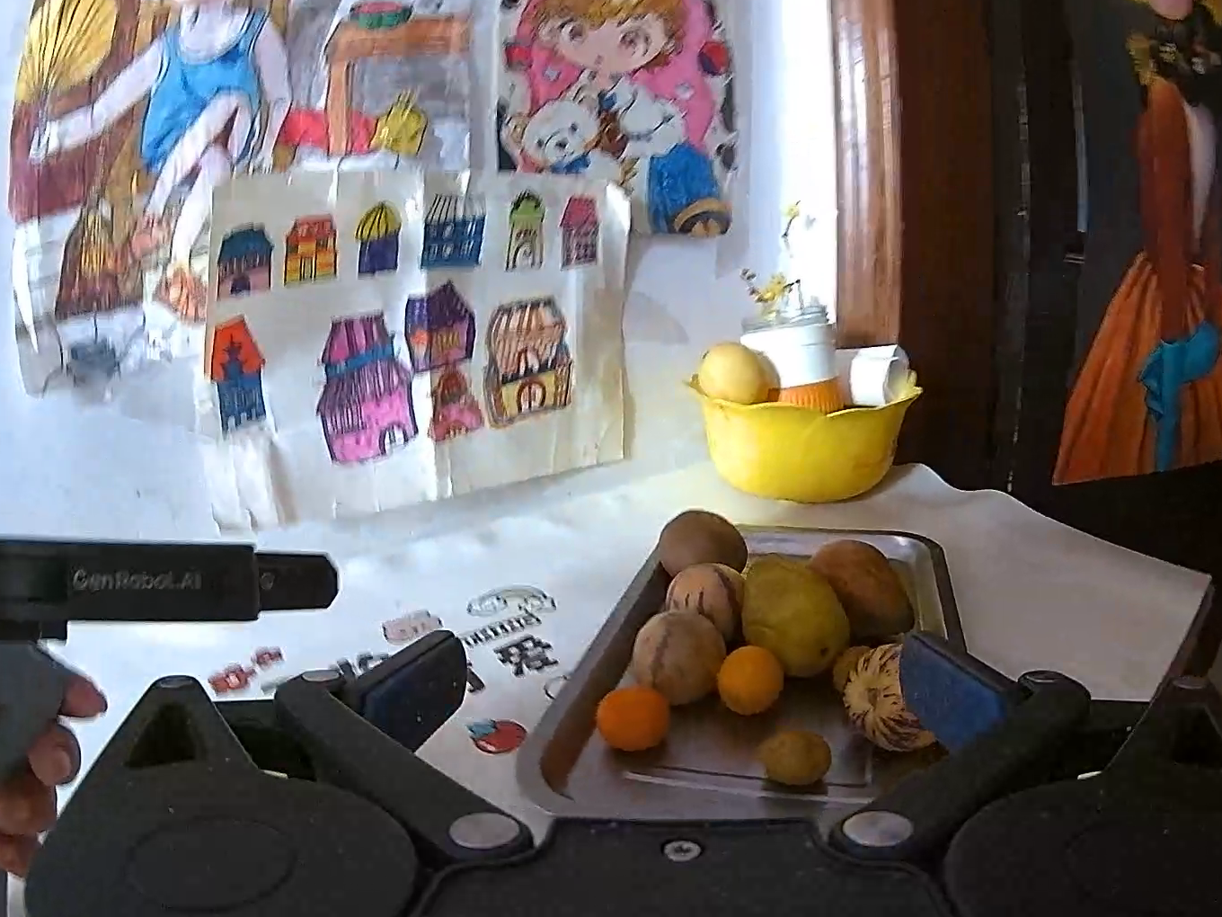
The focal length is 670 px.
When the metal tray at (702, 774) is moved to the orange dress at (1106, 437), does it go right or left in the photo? right
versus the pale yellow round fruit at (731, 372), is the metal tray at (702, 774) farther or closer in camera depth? closer
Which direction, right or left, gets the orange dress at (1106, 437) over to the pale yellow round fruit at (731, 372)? left
